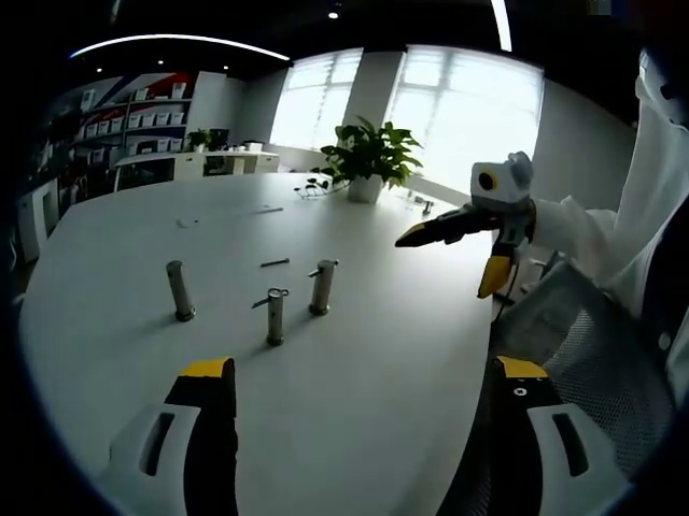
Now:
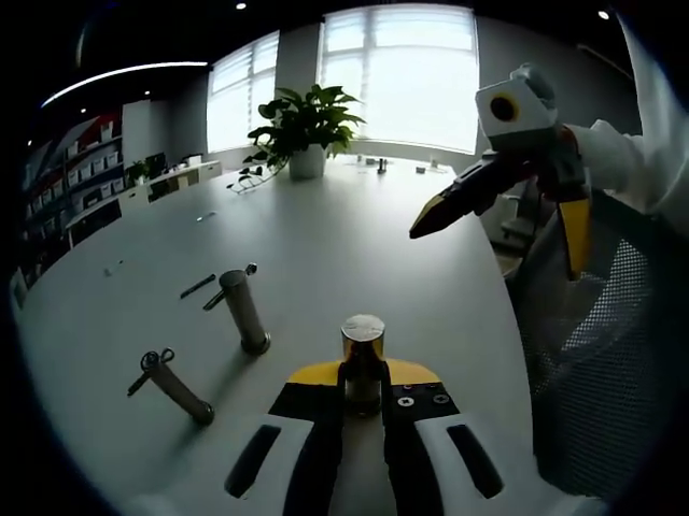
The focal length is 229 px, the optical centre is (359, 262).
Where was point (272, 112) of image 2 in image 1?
[347, 135]
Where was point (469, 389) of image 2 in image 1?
[442, 373]
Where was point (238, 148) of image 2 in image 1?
[299, 149]
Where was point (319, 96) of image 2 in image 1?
[390, 133]
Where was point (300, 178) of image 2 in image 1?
[357, 201]
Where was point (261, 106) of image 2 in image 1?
[338, 128]
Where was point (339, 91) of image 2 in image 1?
[408, 135]
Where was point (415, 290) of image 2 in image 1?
[425, 309]
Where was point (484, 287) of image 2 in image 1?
[475, 322]
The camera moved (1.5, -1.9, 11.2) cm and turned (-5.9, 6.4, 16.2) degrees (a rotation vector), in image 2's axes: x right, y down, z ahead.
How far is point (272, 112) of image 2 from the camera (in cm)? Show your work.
Match in image 1: (347, 135)
Lens distortion: too large to triangulate
Estimated depth ≈ 63.0 cm
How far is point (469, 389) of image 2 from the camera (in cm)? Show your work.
Match in image 1: (442, 373)
Lens distortion: too large to triangulate
Estimated depth ≈ 13.3 cm
